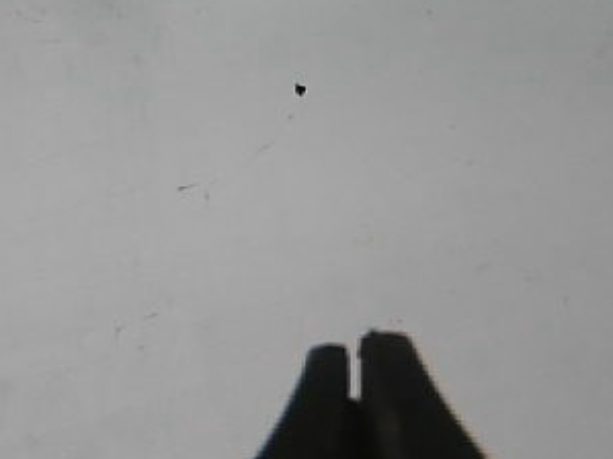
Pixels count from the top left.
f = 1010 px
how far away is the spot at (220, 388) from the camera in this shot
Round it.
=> Approx. 34 cm
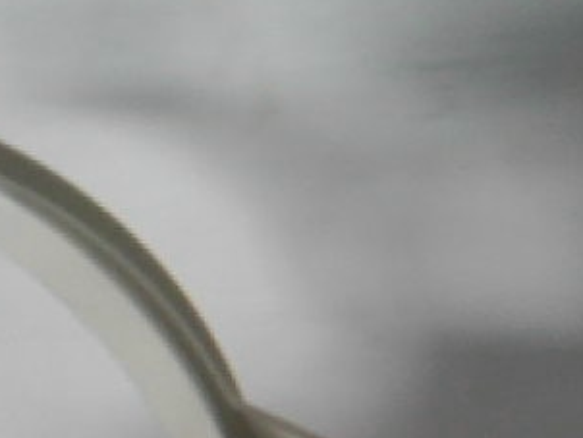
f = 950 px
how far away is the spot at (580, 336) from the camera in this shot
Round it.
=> Approx. 17 cm
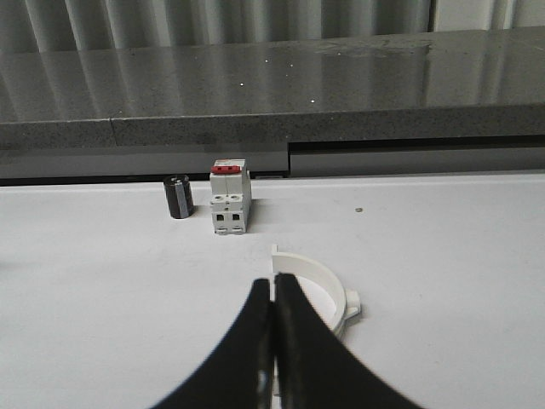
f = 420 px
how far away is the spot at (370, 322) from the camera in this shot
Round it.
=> Approx. 34 cm
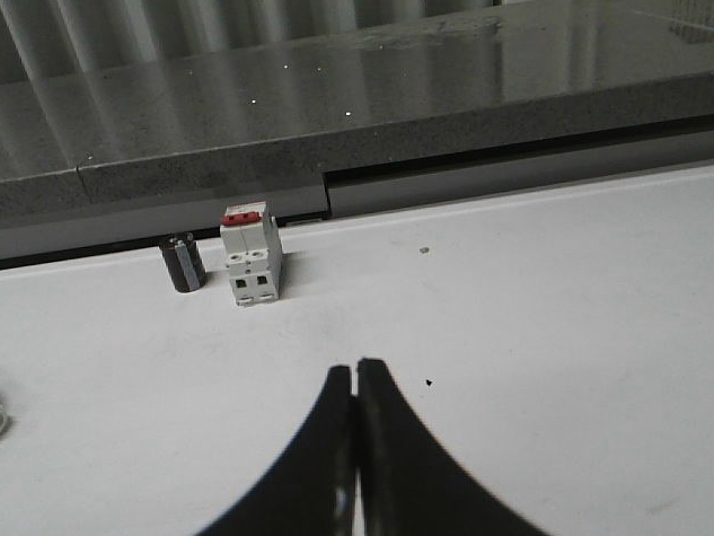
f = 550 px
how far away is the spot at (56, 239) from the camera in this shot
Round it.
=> Approx. 58 cm
